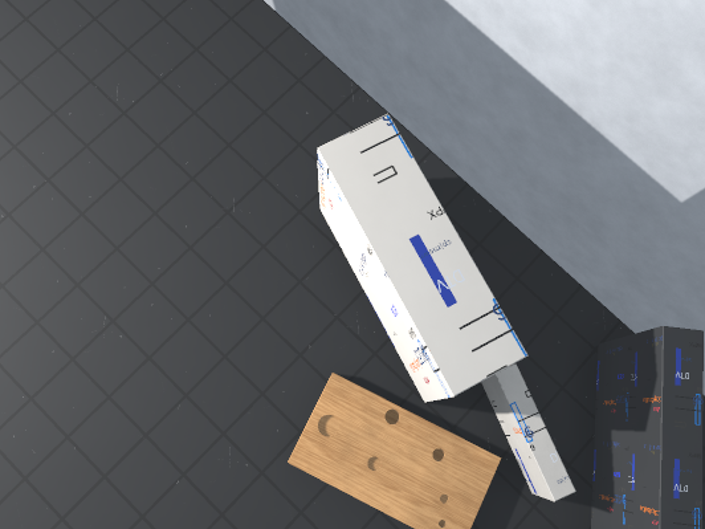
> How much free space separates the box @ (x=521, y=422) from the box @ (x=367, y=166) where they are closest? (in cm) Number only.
0.4
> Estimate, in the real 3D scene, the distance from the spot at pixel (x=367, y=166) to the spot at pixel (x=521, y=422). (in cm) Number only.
27.4
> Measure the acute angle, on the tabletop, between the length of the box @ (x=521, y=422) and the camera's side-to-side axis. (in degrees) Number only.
67
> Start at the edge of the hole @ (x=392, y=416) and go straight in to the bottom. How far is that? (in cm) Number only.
1.1
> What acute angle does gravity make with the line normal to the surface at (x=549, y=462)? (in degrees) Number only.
0
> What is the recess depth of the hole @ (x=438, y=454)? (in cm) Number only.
0.8
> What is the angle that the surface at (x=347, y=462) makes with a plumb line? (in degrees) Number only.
90
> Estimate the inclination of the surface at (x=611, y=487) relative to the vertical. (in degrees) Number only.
0
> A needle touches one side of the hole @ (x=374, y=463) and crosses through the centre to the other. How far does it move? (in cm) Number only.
1.3
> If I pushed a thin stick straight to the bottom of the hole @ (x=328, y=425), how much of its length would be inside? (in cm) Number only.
0.4
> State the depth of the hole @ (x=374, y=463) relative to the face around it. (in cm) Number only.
0.3
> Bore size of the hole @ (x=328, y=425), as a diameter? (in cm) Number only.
2.1
